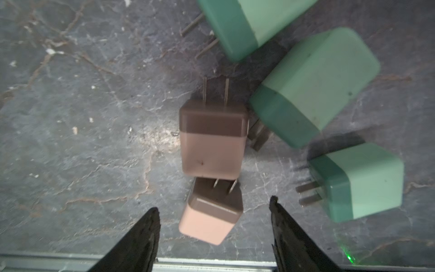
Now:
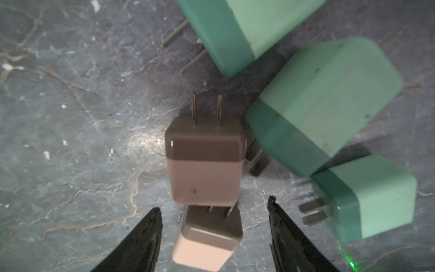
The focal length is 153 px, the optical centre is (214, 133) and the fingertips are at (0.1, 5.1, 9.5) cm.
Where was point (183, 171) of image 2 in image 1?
[194, 144]
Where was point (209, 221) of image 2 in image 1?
[213, 195]
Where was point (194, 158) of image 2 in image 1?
[203, 132]
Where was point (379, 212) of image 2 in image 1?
[369, 193]
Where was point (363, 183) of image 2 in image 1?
[354, 165]
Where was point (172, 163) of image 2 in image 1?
[185, 136]
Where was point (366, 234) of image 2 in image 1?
[357, 214]
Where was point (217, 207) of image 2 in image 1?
[222, 180]
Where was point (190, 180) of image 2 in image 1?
[200, 152]
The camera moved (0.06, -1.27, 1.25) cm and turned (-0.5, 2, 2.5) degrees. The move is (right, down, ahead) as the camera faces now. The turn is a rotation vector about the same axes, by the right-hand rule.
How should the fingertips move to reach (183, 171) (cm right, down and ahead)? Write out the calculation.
In image 1: (194, 144)
Lens distortion: small
Corrected for the turn = (194, 144) rotated by (0.5, -2, -2.5) degrees = (189, 144)
Shift in y = 144 - 171 = -27 px
Pixels from centre = 144 - 133 = 11 px
Depth = (focal length * move down - pixels from centre * move ahead) / shift = (153 * (-1.27) - 11 * 1.25) / (-27) = (-194.31 - 13.75) / (-27) = -208.06 / (-27) = 7.7 cm
Right of the camera = (x - centre x) * depth / focal length = (183 - 214) * 7.7 / 153 = -1.6 cm
Down from the camera = (y - centre y) * depth / focal length = (171 - 133) * 7.7 / 153 = 1.9 cm
Offset = (right, down, depth) - fingertips = (-1.6, 1.9, 7.7) - (0.1, 5.1, 9.5) = (-1.7, -3.2, -1.8) cm
Between the fingers? no
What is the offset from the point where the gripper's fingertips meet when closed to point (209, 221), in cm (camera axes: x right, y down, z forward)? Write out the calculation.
In image 1: (213, 195)
Lens distortion: small
Corrected for the turn = (213, 195) rotated by (0.5, -2, -2.5) degrees = (210, 194)
Shift in y = 194 - 221 = -27 px
Pixels from centre = 194 - 133 = 61 px
Depth = (focal length * move down - pixels from centre * move ahead) / shift = (153 * (-1.27) - 61 * 1.25) / (-27) = (-194.31 - 76.25) / (-27) = -270.56 / (-27) = 10.0 cm
Right of the camera: about -0.3 cm
Down from the camera: about 5.4 cm
Offset = (right, down, depth) - fingertips = (-0.3, 5.4, 10.0) - (0.1, 5.1, 9.5) = (-0.4, 0.3, 0.5) cm
Between the fingers? yes
